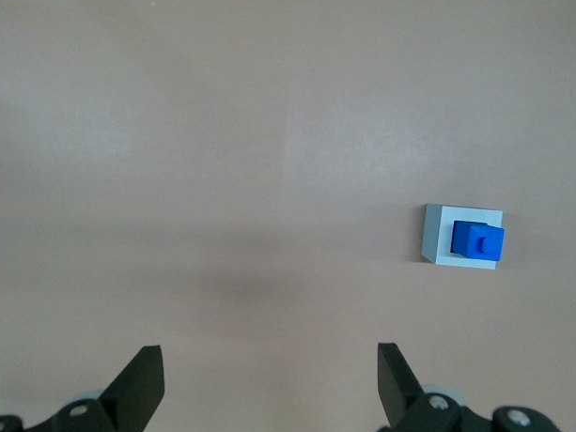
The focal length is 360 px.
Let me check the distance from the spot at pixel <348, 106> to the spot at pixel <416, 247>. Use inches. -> Roughly 10.7 in.
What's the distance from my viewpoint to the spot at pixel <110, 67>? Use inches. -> 25.2 in or so.
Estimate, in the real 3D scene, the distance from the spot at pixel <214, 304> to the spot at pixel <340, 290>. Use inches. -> It's about 9.1 in.
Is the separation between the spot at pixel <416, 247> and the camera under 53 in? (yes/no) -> Yes
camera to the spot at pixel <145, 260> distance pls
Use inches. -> Maybe 26.3 in.
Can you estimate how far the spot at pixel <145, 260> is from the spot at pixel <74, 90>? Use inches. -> Around 12.9 in.
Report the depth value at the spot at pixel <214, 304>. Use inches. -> The depth is 26.2 in.
